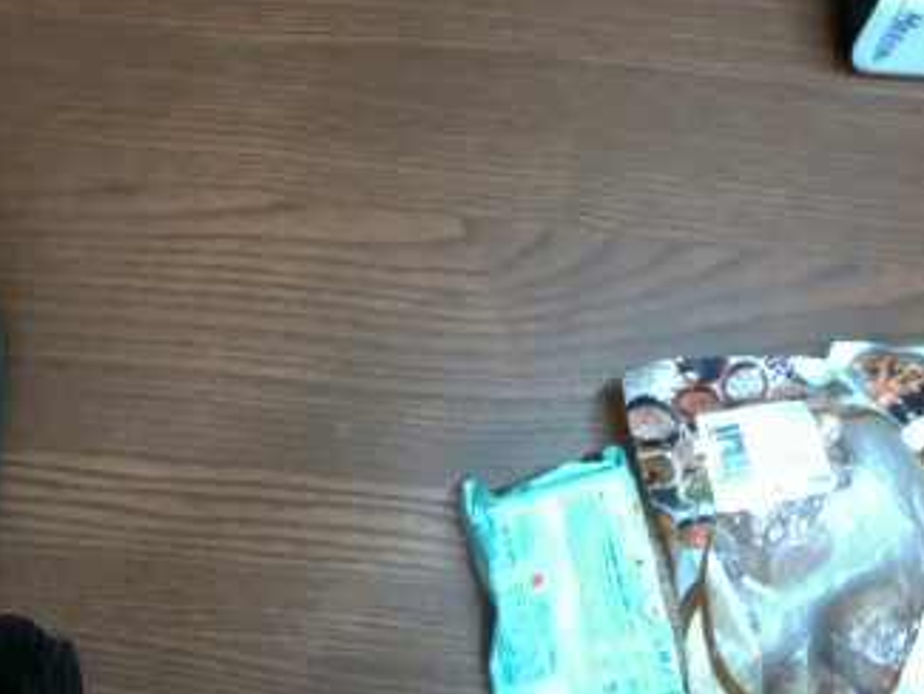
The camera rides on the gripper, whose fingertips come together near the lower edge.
<question>teleop check: sideways distance from claw to the teal snack packet at 587,681 in centimetres? A rough figure will do.</question>
<answer>Roughly 4 centimetres to the right for the teal snack packet at 587,681.</answer>
<question>how far forward must the claw go to be level with the teal snack packet at 587,681
Measure in centimetres. A rough figure will do.</question>
<answer>20 centimetres more.</answer>
<question>how much up/down does the arm need to go, in the gripper's frame, to face the teal snack packet at 587,681 straight on
Measure in centimetres. A rough figure will do.</question>
<answer>Nudge it 20 centimetres down.</answer>
